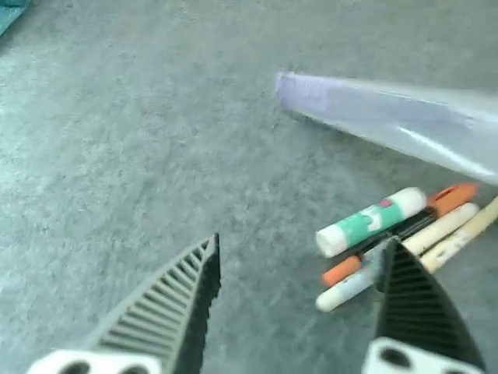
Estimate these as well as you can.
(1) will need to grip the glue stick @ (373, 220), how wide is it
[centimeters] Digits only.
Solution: 1.8
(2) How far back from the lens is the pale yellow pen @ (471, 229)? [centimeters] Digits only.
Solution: 24.8
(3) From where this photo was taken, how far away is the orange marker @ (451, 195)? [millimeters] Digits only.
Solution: 261
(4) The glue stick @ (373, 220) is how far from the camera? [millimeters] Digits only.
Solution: 240
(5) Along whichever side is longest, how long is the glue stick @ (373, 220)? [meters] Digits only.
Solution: 0.088
